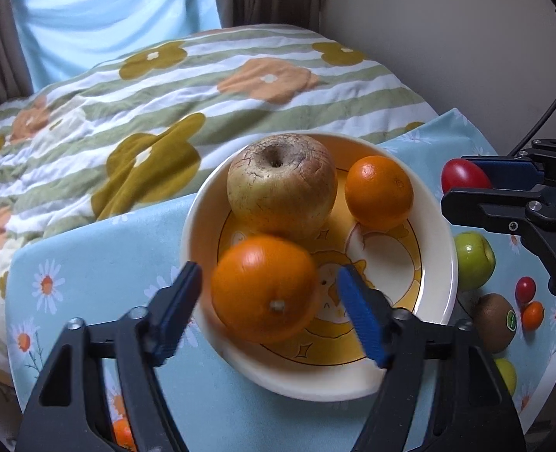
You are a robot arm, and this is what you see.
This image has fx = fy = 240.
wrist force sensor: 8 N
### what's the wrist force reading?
8 N

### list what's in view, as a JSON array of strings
["bowl", "wrinkled apple", "orange fruits", "green fruits", "brown kiwi", "small red fruits", "black gripper fingers", "daisy-print cloth", "striped floral fabric"]

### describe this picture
Black gripper fingers reach toward a bowl of fruit on a blue daisy-print cloth, with more fruit off to the right and another dark gripper holding something red.

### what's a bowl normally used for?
It's used for holding or serving food.

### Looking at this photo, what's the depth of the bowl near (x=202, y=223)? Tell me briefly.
15.2 cm from the camera.

